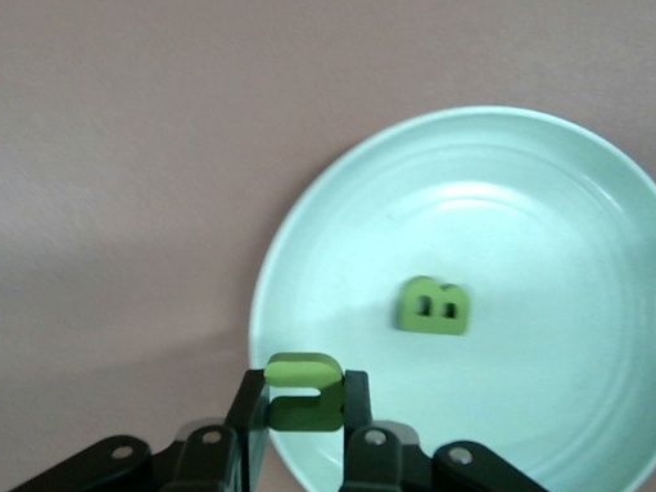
Distance from camera to the spot at pixel [155, 166]: does it exceed 90 mm? -> yes
Where along the depth axis is the spot at pixel [381, 441], counting from the camera? -> Close to 120 mm.
Measure the spot at pixel [58, 221] to the spot at pixel [503, 166], straight line. -> About 202 mm.
From the camera, how far is the spot at pixel [103, 328]? -> That's 231 mm.
Depth estimate for the spot at pixel [356, 18], please. -> Depth: 220 mm.
